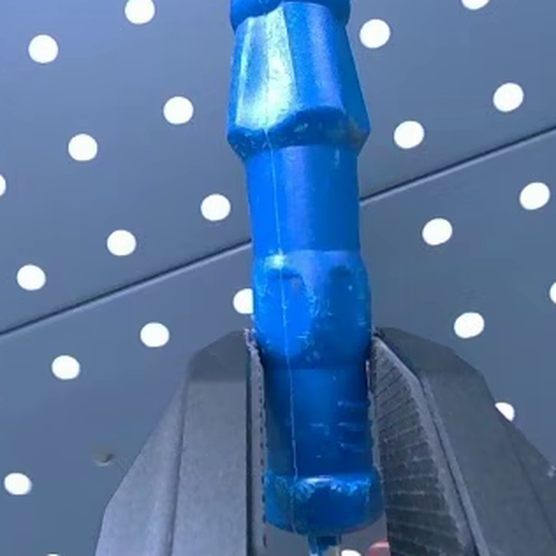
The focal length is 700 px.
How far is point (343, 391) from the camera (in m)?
0.096
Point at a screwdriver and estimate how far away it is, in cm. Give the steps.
Position in the image: (296, 104)
Opposite edges: (255, 324), (371, 321)
Span in the image = sqrt((371 - 255)**2 + (324 - 321)**2) = 116 px
True span ~ 1.6 cm
Depth = focal length * true span / span in the image = 700 * 1.6 / 116 = 9.7 cm
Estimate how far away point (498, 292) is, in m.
0.159
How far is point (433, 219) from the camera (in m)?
0.158
